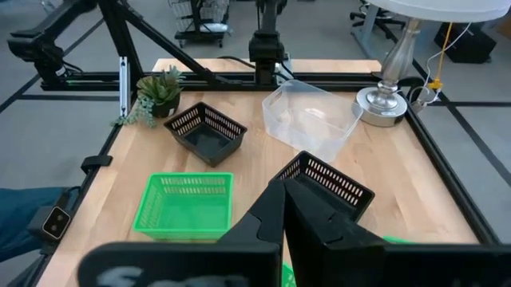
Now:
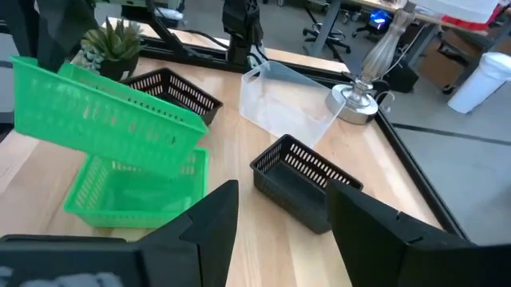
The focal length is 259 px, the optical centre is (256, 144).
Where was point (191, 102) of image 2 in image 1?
[223, 128]
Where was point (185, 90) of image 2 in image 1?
[217, 119]
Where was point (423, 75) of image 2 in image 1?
[506, 36]
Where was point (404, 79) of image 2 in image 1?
[477, 47]
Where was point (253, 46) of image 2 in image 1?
[278, 65]
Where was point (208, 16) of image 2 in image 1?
[249, 23]
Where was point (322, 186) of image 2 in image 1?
[339, 195]
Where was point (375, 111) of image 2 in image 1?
[404, 111]
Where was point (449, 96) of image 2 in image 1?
out of view
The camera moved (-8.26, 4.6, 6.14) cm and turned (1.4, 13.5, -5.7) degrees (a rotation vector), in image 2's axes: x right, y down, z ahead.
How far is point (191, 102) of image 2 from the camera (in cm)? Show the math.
Same point in image 1: (223, 128)
Lens distortion: small
With the camera's turn undone = (223, 128) rotated by (-1.4, -13.5, 5.7) degrees = (160, 127)
Parallax in x = 160 - 191 = -31 px
Pixels from centre = 160 - 256 = -96 px
Depth = (focal length * move right - pixels from centre * move ahead) / parallax = (259 * (-8.26) - (-96) * 6.14) / (-31) = (-2139.34 - (-589.44)) / (-31) = -1549.9 / (-31) = 50.0 cm
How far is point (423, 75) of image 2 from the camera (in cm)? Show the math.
Same point in image 1: (506, 36)
Lens distortion: small
With the camera's turn undone = (506, 36) rotated by (-1.4, -13.5, 5.7) degrees = (414, 79)
Parallax in x = 414 - 423 = -9 px, too small to triangulate
Estimated depth ~ 329.0 cm
